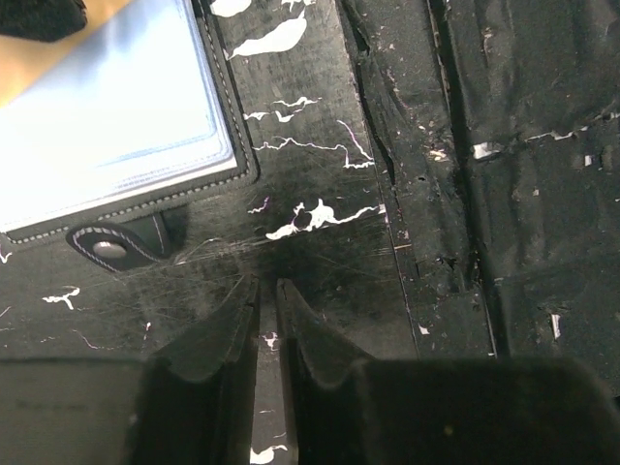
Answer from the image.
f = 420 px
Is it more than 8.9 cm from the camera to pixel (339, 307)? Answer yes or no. Yes
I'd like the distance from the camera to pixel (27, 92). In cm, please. 13.3 cm
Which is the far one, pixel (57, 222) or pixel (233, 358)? Pixel (57, 222)
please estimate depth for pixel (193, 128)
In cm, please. 13.8 cm
